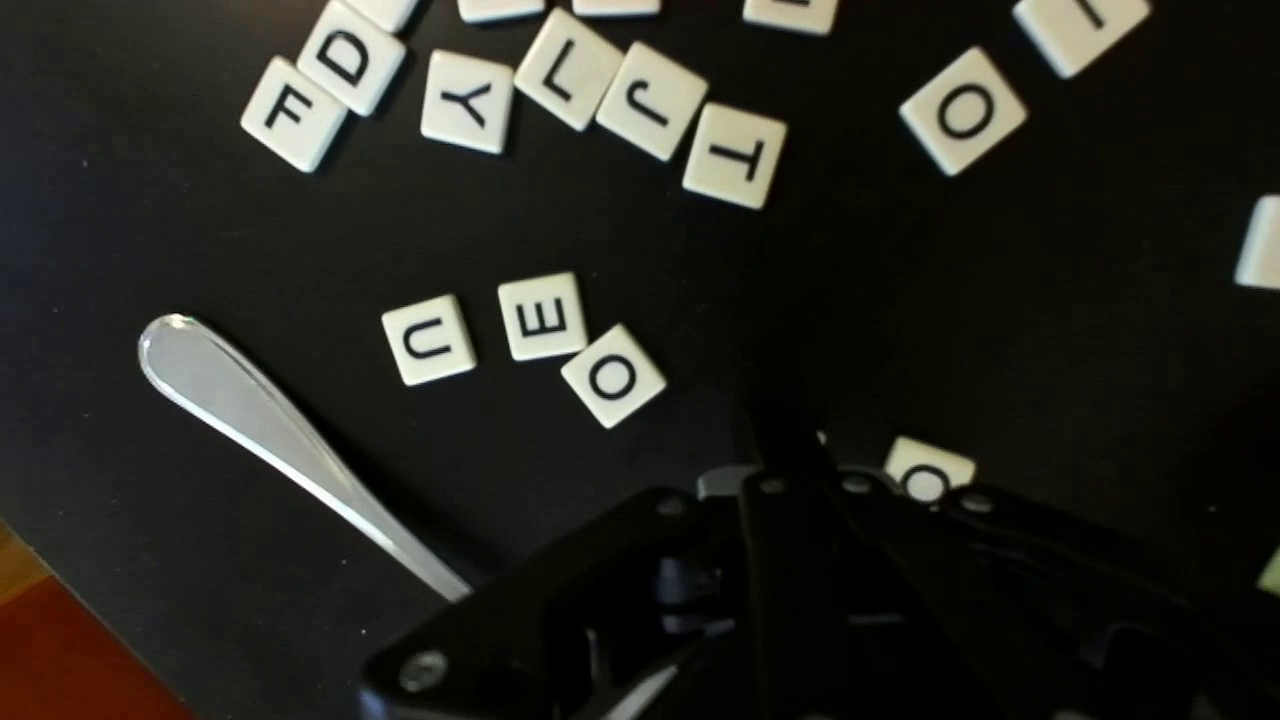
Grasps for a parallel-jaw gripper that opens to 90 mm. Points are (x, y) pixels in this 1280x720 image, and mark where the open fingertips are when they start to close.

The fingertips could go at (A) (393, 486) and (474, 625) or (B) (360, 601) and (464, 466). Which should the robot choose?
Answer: B

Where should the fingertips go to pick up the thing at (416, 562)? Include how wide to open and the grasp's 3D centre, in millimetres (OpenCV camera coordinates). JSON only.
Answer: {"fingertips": [[357, 577], [431, 462]], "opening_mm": 41, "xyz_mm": [-65, 40, 190]}

